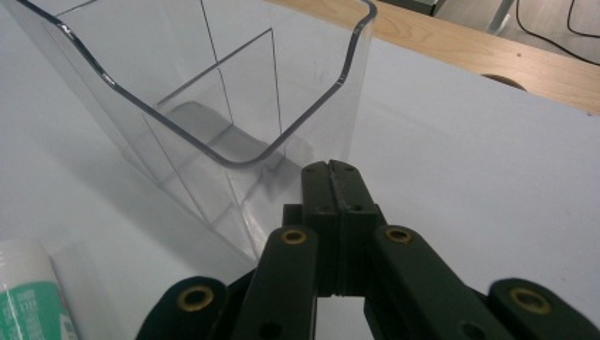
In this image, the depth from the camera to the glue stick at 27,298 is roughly 116 millimetres.
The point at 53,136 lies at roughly 199 millimetres from the camera.
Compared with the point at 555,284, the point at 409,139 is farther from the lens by 51 millimetres.
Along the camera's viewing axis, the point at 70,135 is 199 millimetres out.
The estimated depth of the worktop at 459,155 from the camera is 182 millimetres.
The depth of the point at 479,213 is 159 millimetres.
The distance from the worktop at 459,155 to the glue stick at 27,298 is 216 millimetres.
